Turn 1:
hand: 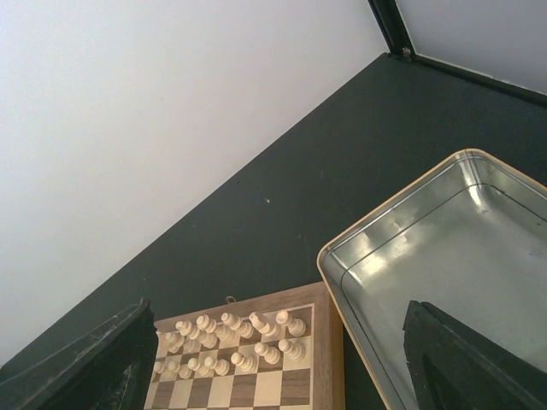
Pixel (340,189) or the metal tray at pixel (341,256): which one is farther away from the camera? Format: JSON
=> {"estimate": "pixel (340,189)"}
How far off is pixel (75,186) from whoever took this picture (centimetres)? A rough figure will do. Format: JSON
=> {"estimate_cm": 63}
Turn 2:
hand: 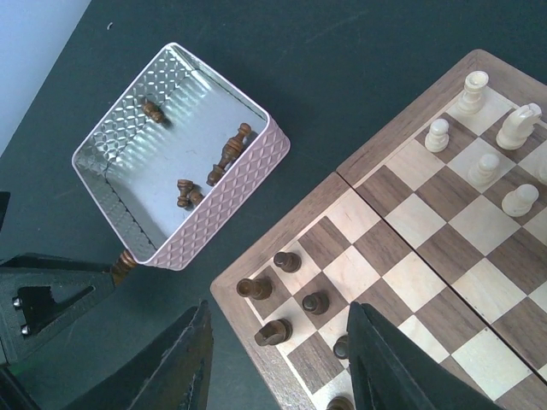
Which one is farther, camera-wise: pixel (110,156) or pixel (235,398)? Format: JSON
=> {"estimate": "pixel (110,156)"}
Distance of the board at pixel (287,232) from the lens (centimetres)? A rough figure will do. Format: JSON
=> {"estimate_cm": 27}
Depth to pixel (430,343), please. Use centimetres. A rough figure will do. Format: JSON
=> {"estimate_cm": 21}
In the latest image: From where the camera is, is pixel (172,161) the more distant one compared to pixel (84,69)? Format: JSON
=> {"estimate": false}
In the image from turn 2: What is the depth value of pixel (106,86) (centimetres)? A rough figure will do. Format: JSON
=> {"estimate_cm": 45}
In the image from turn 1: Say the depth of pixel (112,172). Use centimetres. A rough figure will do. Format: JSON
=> {"estimate_cm": 63}
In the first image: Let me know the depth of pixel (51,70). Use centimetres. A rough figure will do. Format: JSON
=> {"estimate_cm": 52}
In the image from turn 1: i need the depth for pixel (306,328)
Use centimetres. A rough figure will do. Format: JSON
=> {"estimate_cm": 33}
